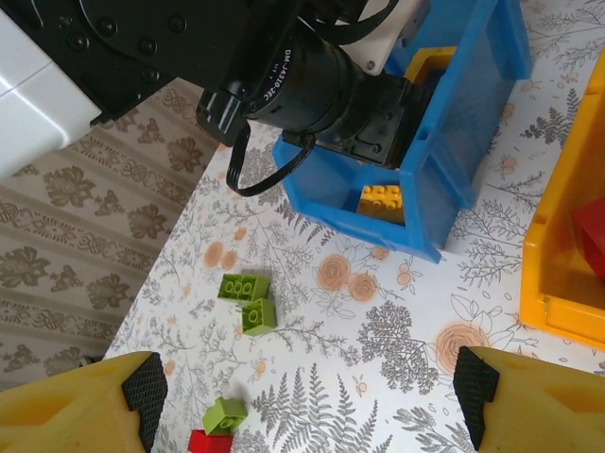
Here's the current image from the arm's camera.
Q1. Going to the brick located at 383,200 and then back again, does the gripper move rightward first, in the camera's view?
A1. yes

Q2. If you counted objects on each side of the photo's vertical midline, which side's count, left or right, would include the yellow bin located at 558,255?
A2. right

